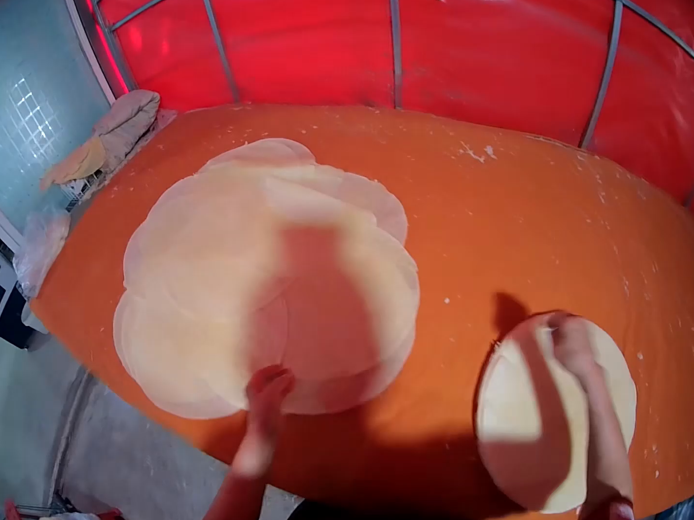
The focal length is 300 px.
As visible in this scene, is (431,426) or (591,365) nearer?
(591,365)

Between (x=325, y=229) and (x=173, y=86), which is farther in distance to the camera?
(x=173, y=86)

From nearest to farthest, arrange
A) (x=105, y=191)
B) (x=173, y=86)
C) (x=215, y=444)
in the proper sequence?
(x=215, y=444), (x=105, y=191), (x=173, y=86)

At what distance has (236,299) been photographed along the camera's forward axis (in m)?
0.596

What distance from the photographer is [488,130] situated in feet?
3.037

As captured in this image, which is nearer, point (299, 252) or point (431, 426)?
point (431, 426)

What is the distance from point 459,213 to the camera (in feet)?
2.301

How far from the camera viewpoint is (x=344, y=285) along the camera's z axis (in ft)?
1.978

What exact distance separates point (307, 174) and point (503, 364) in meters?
0.675

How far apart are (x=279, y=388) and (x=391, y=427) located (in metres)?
0.198

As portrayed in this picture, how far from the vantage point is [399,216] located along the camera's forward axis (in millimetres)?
704

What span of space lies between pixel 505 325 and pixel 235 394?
53.9cm

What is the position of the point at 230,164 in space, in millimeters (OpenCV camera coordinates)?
(-377, -319, 894)

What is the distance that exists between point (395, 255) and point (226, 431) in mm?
487

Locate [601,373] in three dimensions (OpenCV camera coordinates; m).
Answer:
(0.334, 0.139, 0.262)

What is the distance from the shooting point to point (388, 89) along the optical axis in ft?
3.389

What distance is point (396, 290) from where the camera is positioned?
589 mm

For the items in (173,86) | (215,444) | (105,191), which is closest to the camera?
(215,444)

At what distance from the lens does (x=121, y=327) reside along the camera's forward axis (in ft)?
1.863

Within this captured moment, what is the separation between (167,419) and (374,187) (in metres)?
0.729

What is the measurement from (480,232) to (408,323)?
298 millimetres

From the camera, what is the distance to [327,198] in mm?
752

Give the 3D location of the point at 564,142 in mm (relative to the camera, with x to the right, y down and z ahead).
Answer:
(960, -539, 987)
